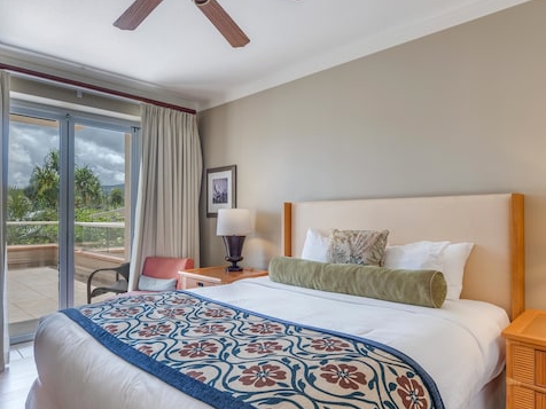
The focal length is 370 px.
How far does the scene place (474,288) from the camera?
2.16 meters

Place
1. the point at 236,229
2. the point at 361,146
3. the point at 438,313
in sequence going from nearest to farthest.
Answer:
the point at 438,313 → the point at 361,146 → the point at 236,229

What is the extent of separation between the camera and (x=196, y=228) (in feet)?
14.2

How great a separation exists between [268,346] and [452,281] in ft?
4.36

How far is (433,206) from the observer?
2345 millimetres

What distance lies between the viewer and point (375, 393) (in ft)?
3.31

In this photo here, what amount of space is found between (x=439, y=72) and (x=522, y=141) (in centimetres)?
72

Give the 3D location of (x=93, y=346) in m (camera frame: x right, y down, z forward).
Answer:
(-0.69, 0.55, 1.45)

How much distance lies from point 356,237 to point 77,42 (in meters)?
2.65

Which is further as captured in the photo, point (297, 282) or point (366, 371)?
point (297, 282)

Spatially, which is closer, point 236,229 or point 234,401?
point 234,401

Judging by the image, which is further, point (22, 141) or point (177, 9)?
point (22, 141)

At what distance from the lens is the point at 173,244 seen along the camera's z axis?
4.11 metres

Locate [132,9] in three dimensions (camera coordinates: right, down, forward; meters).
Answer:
(-0.76, -1.07, 2.09)

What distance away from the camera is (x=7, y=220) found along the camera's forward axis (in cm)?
328

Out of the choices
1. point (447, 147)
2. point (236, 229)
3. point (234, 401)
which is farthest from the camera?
point (236, 229)

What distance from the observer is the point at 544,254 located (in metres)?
2.00

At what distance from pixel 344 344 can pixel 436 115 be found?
72.1 inches

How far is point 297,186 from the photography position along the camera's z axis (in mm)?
3381

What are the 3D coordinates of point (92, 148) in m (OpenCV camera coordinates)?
(-1.89, -0.59, 4.00)

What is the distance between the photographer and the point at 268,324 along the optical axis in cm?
159

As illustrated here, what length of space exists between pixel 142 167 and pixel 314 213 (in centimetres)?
196

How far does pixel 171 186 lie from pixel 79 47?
1.54m
